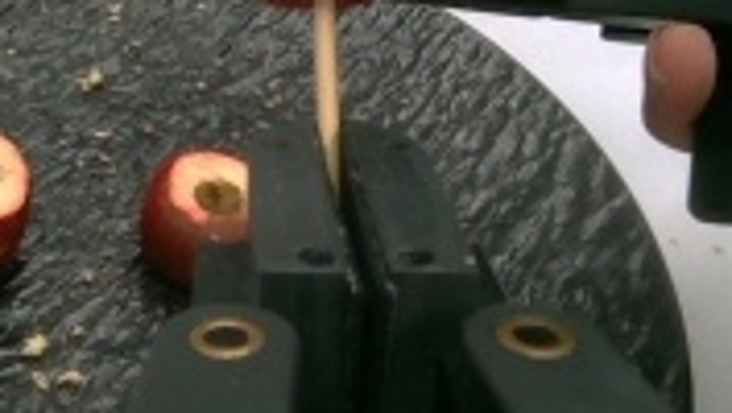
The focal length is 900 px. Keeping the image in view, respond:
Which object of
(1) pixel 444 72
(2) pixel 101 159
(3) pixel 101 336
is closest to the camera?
(3) pixel 101 336

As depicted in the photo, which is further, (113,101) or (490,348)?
(113,101)

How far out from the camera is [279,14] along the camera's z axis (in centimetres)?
25.0

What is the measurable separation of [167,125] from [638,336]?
0.117 metres

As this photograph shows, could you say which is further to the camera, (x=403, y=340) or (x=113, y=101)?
(x=113, y=101)

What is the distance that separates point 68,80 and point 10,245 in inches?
2.38

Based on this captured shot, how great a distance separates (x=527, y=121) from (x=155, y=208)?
0.107 meters

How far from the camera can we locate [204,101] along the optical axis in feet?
0.741

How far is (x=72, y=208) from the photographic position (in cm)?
19.1

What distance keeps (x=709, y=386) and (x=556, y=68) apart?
11.4 cm

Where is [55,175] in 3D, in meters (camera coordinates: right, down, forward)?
(-0.070, -0.007, 0.196)

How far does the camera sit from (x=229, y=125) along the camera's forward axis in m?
0.223

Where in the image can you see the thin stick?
(320, 76)

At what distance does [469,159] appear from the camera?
0.770 ft

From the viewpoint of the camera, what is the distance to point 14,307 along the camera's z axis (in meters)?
0.171

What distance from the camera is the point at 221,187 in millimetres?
188

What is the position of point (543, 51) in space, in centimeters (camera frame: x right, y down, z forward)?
(5.7, -5.2, 30.4)

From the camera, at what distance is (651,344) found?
0.203 m
